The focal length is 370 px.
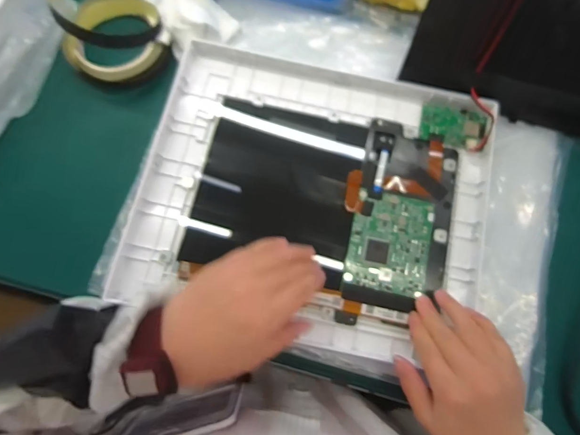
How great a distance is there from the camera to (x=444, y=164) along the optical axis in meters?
0.337

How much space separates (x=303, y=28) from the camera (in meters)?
0.377

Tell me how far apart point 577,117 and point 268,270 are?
1.072ft

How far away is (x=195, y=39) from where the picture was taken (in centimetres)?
35.6

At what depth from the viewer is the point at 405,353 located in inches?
11.93

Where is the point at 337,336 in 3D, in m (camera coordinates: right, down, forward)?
(0.041, 0.101, 0.309)

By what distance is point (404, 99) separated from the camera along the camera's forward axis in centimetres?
35.4

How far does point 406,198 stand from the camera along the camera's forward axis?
32.6 cm

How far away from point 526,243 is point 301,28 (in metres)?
0.306

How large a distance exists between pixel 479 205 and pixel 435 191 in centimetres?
4.3

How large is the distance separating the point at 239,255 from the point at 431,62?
24.3 cm

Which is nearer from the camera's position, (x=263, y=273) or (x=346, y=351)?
(x=263, y=273)

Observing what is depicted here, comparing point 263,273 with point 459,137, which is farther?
point 459,137

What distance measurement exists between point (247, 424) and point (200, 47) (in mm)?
337

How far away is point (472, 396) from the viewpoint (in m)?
0.240

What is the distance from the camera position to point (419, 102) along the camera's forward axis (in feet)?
1.154

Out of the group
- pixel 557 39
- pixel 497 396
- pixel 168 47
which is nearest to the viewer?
pixel 497 396

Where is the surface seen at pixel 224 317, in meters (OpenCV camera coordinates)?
(-0.041, 0.064, 0.237)

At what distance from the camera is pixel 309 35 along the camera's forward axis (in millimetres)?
376

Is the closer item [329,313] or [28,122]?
[329,313]

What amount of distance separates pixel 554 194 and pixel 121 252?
402mm

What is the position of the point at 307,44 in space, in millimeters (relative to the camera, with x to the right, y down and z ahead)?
(18, -178, 374)

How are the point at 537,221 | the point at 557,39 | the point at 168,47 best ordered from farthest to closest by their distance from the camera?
the point at 168,47, the point at 537,221, the point at 557,39
